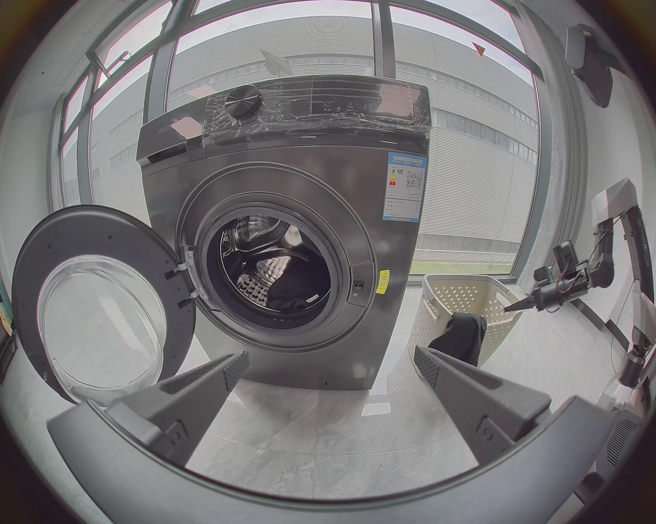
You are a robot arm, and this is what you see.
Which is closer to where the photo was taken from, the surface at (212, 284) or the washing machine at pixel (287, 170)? The washing machine at pixel (287, 170).
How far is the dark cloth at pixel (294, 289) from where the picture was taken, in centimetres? 47.3 cm.
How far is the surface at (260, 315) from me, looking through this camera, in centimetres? 45.9 cm.
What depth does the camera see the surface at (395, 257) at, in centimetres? 31.1 cm.
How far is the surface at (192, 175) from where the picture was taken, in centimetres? 26.0 cm.
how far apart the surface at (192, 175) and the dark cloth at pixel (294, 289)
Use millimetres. 356 mm.
